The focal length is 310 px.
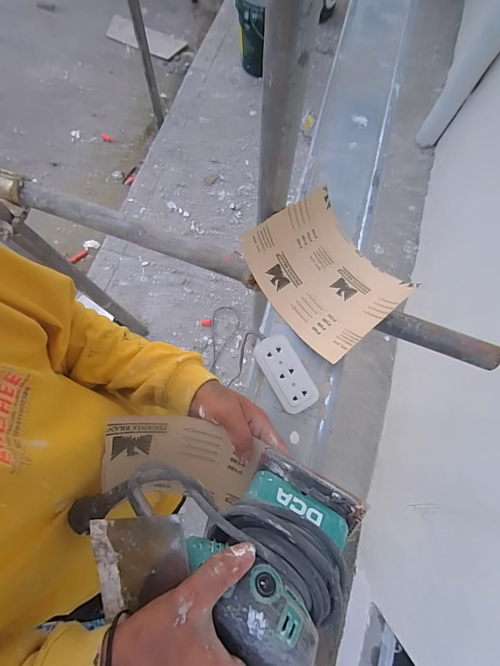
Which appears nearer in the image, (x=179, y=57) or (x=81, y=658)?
(x=81, y=658)

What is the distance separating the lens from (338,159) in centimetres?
57.4

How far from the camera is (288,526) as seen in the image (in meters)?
0.244

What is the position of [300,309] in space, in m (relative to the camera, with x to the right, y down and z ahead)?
(0.083, -0.039, 0.511)

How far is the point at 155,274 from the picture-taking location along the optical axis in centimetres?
131.6

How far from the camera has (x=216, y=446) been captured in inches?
13.25

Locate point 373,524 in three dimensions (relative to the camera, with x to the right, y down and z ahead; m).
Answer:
(0.427, 0.664, 1.083)

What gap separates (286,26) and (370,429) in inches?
49.80

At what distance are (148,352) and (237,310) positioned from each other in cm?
95.0

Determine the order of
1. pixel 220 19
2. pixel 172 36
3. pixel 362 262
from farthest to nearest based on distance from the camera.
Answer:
pixel 172 36 → pixel 220 19 → pixel 362 262

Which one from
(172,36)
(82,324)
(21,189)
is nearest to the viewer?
(82,324)

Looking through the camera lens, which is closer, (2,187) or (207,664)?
(207,664)

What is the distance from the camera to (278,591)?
0.717ft

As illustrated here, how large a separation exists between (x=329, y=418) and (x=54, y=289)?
39.5 cm

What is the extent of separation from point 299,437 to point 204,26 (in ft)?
5.420

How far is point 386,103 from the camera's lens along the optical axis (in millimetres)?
586

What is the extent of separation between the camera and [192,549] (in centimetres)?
24.7

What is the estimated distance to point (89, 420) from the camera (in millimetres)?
310

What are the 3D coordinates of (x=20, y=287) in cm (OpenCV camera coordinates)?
(-19.7, -3.9, 26.8)

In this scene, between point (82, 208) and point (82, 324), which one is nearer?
point (82, 324)

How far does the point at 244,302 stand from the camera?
1.310 metres

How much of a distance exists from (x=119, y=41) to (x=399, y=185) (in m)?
1.437

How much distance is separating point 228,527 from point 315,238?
0.437 metres
